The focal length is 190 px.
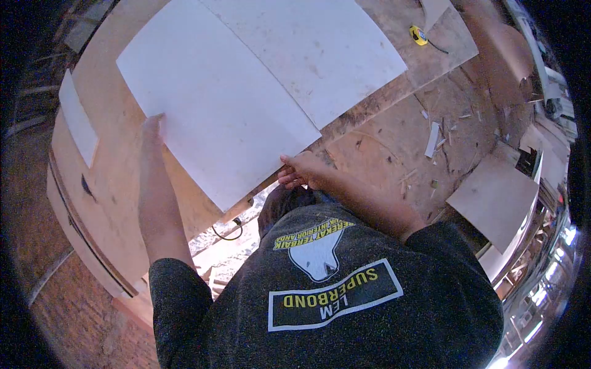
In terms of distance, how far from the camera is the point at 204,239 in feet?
5.010

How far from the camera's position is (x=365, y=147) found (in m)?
1.347

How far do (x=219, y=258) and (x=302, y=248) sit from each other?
160.5cm

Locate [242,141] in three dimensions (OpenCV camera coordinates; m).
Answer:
(-0.131, -0.114, 0.468)

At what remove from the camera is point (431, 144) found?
131.1cm

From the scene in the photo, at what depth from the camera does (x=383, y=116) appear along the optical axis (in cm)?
126.6

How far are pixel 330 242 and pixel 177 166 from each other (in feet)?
1.672

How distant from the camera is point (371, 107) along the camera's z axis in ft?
1.572

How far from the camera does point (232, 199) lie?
1.663 feet

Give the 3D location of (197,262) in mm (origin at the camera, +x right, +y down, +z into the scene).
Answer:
(-918, 729, 1548)

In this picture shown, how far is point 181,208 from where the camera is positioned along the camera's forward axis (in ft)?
1.804

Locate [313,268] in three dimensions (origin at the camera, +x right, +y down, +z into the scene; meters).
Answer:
(0.027, 0.108, 0.233)

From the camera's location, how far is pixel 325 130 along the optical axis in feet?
1.653

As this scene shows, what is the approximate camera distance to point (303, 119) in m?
0.468
